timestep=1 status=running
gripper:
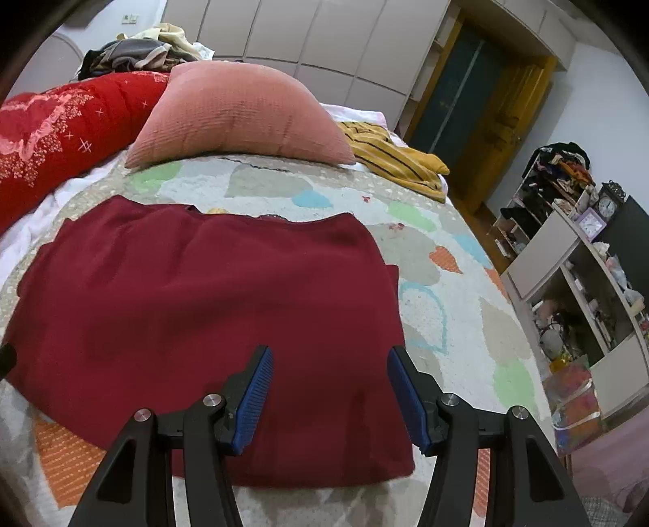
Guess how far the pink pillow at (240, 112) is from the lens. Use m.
Close to 0.313m.
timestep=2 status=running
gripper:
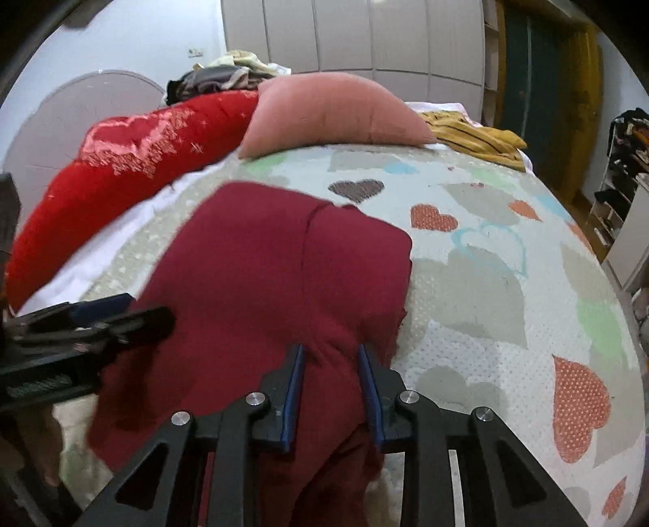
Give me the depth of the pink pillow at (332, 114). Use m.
The pink pillow at (332, 114) sits about 0.407m away.
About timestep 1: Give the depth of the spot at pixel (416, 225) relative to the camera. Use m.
It's about 0.381m away.
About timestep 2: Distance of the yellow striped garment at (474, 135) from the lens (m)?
Roughly 0.429m from the viewpoint.
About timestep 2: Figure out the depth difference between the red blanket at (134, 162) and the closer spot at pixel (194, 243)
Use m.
I'd say 0.194m.
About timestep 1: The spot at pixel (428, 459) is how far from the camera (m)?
Estimated at 0.155m.
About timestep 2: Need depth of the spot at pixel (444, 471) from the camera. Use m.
Roughly 0.044m from the viewpoint.
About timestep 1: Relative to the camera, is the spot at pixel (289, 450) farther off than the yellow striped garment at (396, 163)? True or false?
false
